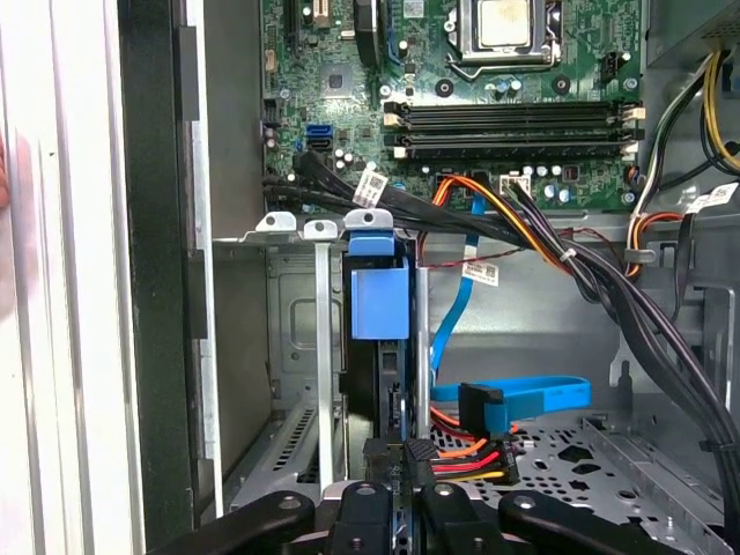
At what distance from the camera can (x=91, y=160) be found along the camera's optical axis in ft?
1.105

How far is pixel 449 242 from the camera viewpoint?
0.313 meters

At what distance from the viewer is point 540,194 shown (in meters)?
0.301

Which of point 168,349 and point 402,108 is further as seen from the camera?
point 402,108

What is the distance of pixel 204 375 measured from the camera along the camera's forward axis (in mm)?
165

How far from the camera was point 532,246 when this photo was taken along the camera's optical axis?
25.5 centimetres

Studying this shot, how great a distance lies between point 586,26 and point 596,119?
0.204 feet

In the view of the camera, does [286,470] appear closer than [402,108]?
Yes

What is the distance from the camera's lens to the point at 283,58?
30.4 cm

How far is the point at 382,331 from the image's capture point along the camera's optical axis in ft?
0.561

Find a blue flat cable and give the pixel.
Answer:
(520, 399)

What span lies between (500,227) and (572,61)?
5.23 inches

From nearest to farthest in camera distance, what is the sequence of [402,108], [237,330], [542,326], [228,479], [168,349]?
1. [168,349]
2. [228,479]
3. [237,330]
4. [402,108]
5. [542,326]

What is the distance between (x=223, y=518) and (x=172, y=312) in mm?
80

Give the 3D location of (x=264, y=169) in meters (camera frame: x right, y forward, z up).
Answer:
(-0.069, 0.305, 0.076)

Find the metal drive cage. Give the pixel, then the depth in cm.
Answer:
(290, 301), 33.0 cm

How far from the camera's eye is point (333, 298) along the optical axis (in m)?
0.186

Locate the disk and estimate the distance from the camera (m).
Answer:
[378, 303], 0.170 m

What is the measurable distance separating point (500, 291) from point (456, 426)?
0.129 metres

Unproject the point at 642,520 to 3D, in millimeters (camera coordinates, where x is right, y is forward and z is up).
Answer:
(128, 211, -110)
